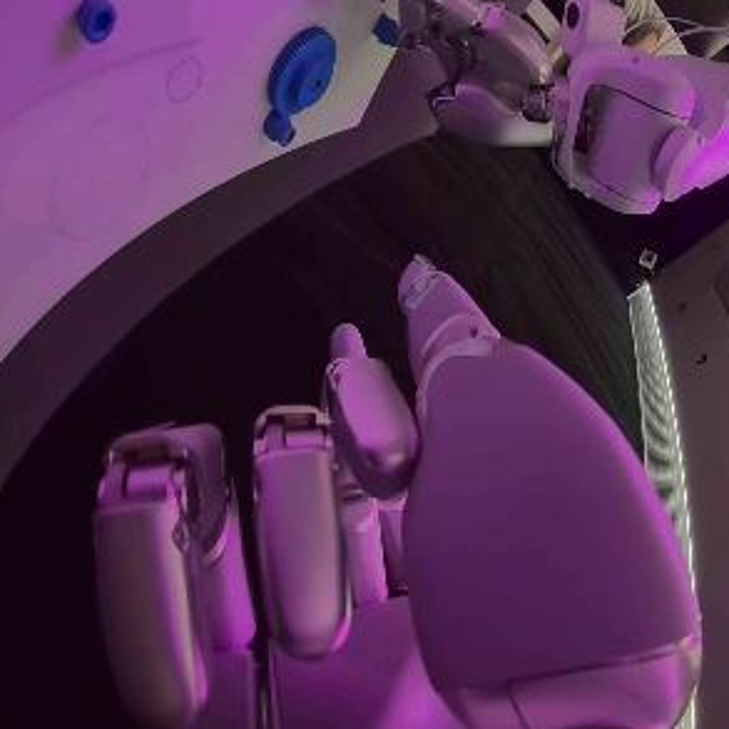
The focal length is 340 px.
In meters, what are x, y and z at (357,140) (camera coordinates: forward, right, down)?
(0.452, -0.020, -0.258)

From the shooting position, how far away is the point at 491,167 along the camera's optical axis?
151.3 centimetres

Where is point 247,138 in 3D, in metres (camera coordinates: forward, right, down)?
(0.247, -0.099, -0.145)

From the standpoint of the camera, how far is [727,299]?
1242 millimetres

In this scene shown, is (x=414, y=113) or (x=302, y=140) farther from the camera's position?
(x=414, y=113)

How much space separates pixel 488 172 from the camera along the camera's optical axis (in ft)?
4.850

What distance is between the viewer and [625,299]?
2104mm

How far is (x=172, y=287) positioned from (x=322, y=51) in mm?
216

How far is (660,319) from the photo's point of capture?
171.8cm

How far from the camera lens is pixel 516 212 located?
4.981ft

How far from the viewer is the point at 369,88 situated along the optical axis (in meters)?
0.340

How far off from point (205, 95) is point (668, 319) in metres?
2.595

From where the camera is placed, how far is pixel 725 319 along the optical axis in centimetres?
120.0

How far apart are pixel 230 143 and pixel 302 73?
2.65 inches

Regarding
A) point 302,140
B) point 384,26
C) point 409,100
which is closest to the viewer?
point 384,26

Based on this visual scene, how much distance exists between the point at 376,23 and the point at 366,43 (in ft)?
0.064

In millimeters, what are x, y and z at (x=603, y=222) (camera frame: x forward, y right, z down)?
(2085, 1803, -943)

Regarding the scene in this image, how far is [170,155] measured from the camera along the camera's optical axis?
0.190m

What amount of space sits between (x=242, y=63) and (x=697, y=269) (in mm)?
2880

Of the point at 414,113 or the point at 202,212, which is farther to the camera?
the point at 414,113

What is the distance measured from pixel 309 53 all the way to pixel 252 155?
0.088 m

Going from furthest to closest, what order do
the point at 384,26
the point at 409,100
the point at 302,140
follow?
the point at 409,100, the point at 302,140, the point at 384,26

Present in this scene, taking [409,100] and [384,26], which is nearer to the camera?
[384,26]
